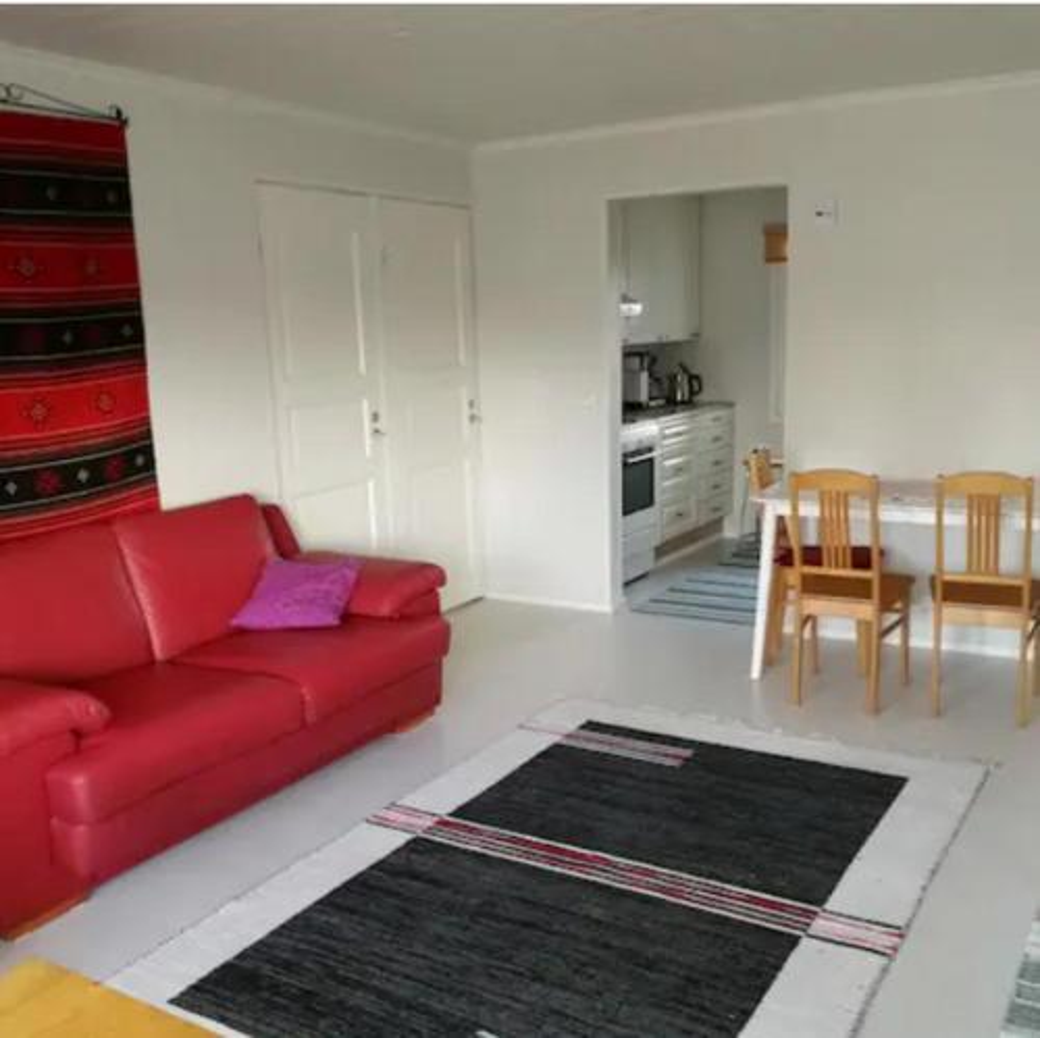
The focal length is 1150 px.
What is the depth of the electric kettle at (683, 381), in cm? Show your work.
Opposite edges: (681, 362), (681, 405)
True span ≈ 26.9 cm
Span in pixels = 405 - 362 = 43 px
Distance from the camera = focal length * true span / span in pixels = 1150 * 26.9 / 43 = 719.4 cm
